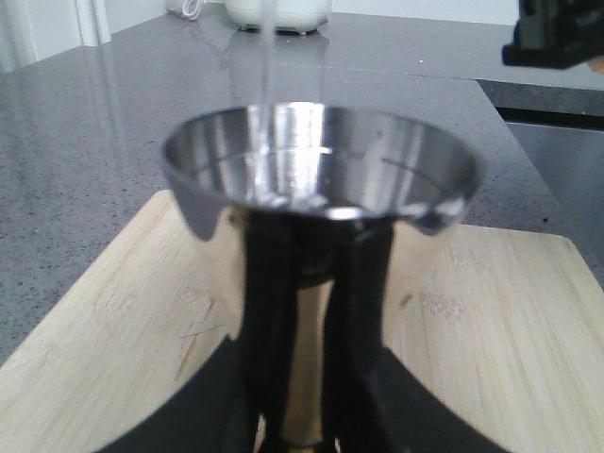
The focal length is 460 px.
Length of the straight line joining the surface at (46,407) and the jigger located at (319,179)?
Approximately 13.6 cm

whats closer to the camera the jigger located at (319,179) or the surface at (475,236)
The jigger located at (319,179)

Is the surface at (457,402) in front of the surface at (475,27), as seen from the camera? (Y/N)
Y

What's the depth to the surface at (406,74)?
Approximately 71.2 cm

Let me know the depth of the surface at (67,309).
Approximately 22.1 cm

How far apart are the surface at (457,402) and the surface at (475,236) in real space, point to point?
Approximately 13.0 cm

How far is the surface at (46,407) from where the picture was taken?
Approximately 17.8 cm

